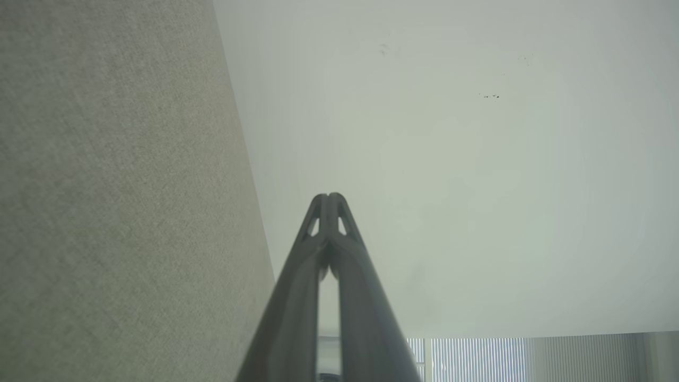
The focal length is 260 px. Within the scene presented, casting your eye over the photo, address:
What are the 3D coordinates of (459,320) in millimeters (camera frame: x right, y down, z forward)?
(476, 539, 997)

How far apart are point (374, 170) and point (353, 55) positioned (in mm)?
284

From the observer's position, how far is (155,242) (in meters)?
0.189

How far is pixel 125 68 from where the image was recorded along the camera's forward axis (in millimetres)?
161

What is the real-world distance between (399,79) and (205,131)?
1.429ft

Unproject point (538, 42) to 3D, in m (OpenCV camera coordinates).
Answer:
(0.408, -0.285, 0.507)

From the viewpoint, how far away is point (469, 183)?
2.316 ft

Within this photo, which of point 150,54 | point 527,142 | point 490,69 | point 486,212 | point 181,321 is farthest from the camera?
point 486,212

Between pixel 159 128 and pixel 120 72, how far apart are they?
0.046 m

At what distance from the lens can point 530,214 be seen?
2.506 feet

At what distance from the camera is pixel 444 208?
757 mm

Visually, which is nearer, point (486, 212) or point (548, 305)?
point (486, 212)

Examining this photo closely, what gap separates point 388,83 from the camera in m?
0.560

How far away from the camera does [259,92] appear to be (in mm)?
574

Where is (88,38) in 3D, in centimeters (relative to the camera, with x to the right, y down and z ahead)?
(-13.6, -7.9, 13.5)

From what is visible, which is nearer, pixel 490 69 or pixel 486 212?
pixel 490 69

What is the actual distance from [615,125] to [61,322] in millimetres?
975

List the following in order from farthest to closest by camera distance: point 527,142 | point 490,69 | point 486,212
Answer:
1. point 486,212
2. point 527,142
3. point 490,69

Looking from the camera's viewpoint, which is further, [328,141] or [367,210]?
[367,210]

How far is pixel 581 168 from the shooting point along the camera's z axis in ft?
2.199

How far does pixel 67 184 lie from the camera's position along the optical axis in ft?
0.418

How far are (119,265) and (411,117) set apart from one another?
1.900 ft

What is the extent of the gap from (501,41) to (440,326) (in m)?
1.010
